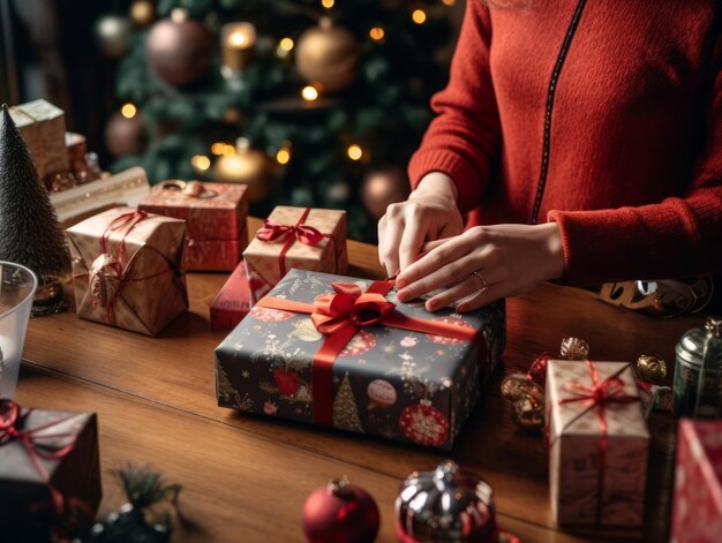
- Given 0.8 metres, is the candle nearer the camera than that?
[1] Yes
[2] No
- 2
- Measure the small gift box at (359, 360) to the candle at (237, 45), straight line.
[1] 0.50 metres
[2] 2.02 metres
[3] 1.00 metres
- 3
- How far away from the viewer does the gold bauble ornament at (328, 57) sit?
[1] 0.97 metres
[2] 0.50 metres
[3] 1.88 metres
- 3
